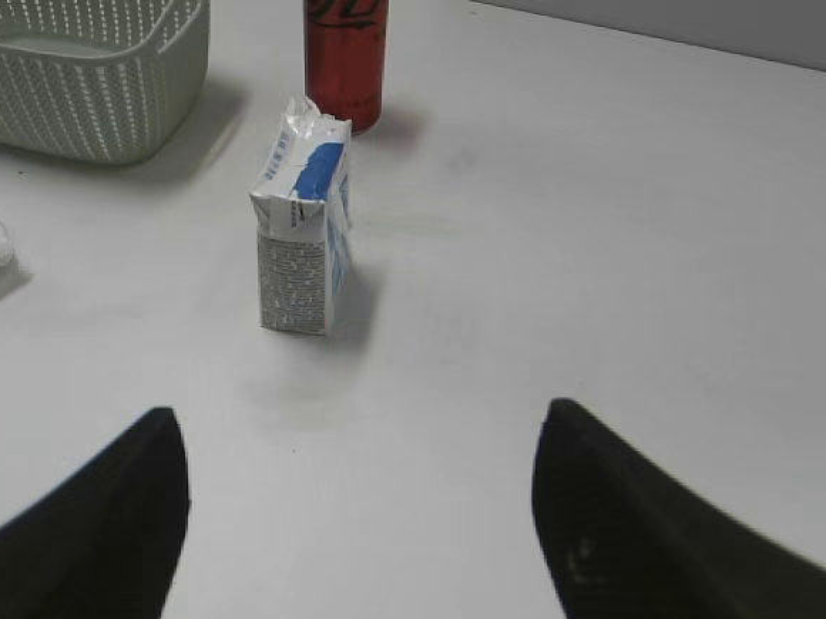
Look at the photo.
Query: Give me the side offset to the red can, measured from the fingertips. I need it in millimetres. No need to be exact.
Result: 7 mm left
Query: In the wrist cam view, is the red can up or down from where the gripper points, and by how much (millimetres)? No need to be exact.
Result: 55 mm up
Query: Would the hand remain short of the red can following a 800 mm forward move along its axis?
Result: No
